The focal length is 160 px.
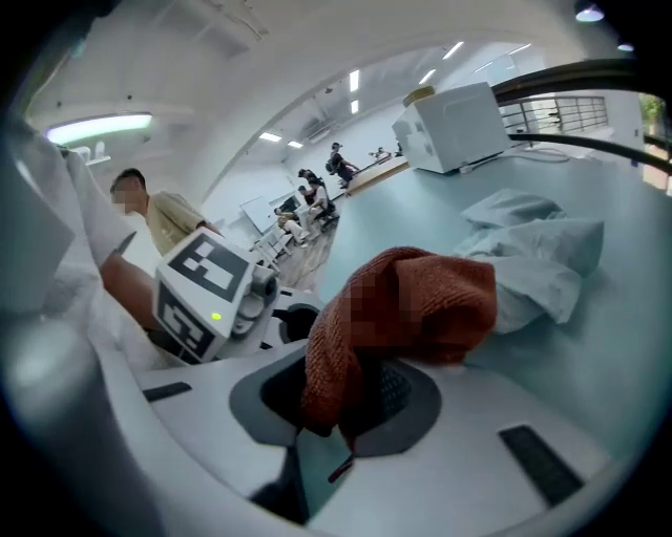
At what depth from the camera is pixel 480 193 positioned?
269 millimetres

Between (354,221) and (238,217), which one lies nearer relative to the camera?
(354,221)

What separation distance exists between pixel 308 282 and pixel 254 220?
270.2cm

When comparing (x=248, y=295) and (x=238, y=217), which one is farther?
(x=238, y=217)

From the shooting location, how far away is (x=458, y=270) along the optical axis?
0.258 ft

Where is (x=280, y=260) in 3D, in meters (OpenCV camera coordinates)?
(-1.540, -0.062, 4.011)

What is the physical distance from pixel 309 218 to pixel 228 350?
3672 millimetres

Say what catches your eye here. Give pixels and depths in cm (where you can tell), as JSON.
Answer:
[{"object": "canopy", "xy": [536, 263]}, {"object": "rust-red cloth", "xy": [415, 305], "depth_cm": 8.2}, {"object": "seated person", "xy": [316, 200], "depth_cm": 343.1}]

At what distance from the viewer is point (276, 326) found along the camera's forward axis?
0.448 ft

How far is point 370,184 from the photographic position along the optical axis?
1.306m

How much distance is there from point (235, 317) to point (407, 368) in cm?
12.6

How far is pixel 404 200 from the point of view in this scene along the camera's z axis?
1.517 ft

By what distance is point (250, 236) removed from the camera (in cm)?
360.1

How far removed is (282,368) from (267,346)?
6.8cm

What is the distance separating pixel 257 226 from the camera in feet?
12.459

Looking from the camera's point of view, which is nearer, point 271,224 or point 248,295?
point 248,295

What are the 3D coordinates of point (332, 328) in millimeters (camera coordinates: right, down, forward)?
(-4, 34, 78)

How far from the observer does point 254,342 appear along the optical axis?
113 mm
